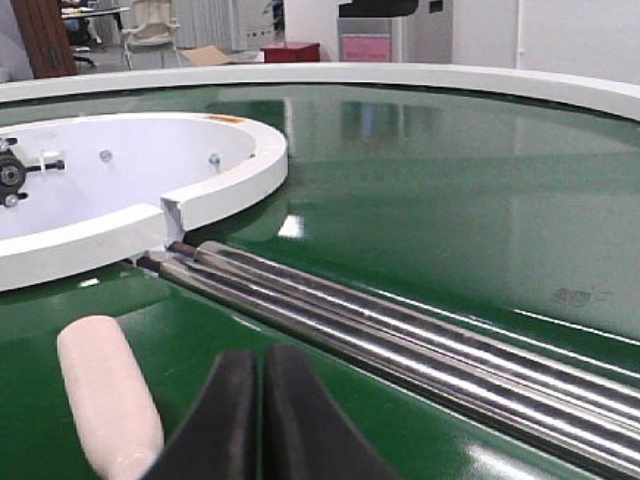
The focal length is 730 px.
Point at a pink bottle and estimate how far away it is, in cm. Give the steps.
Pixel: (109, 398)
Endpoints: (73, 420), (148, 390)
Apparent size = √((148 − 73)² + (420 − 390)²) = 81 px
Actual size ≈ 3.8 cm
Distance = focal length × actual size ÷ apparent size = 730 × 3.8 ÷ 81 = 34.2 cm
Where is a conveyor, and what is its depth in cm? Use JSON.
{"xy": [444, 216], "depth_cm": 73.2}
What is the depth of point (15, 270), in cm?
62.4
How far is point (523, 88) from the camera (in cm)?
124.8
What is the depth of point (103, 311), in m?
0.586
